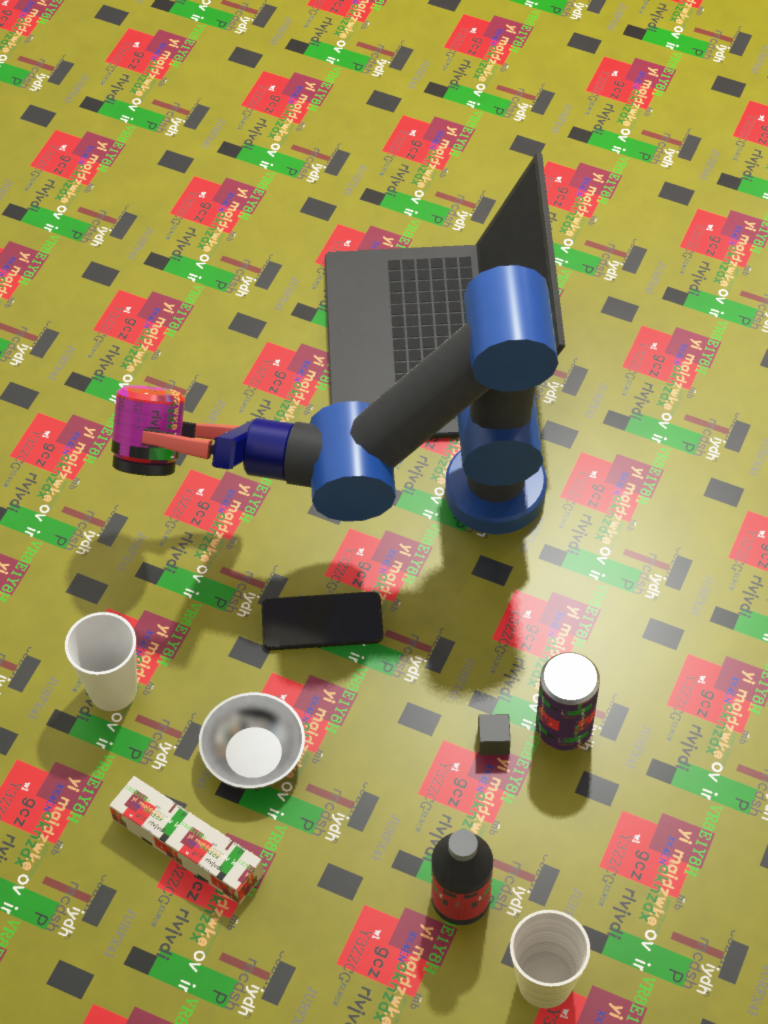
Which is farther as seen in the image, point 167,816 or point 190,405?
point 190,405

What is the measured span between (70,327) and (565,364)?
0.652m

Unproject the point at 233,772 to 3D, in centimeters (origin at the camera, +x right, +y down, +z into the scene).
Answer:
(-17.2, 29.7, 232.7)

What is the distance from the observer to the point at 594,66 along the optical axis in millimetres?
2929

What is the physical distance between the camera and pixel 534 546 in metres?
2.491

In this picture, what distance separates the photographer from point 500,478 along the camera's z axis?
2.413 m

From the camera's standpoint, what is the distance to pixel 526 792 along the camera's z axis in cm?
231.4

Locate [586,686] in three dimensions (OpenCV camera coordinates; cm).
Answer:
(22.3, 19.2, 224.8)

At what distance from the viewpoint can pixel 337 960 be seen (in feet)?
7.249

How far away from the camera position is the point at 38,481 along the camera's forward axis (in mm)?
2555

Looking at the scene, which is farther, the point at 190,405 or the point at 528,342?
the point at 190,405

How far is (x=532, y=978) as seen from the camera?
2191 millimetres

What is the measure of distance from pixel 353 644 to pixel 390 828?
239mm

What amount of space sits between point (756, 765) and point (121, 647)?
2.433 feet

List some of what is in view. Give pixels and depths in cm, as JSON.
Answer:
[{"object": "cup", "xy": [102, 653], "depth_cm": 237.5}, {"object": "cube", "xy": [494, 734], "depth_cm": 231.5}]

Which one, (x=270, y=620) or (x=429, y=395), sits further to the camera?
(x=270, y=620)

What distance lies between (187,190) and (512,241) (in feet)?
1.600

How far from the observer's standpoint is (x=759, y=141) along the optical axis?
112.04 inches
